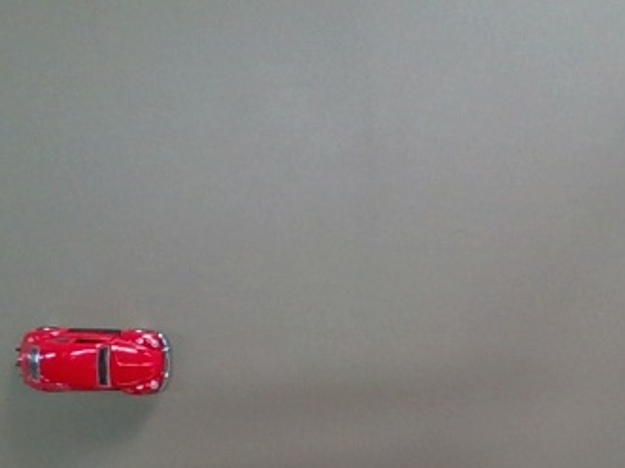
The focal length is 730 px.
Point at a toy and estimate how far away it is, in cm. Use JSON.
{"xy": [95, 363], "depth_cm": 51.1}
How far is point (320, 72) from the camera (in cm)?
53.2
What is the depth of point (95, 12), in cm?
52.3
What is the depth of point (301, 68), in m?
0.531
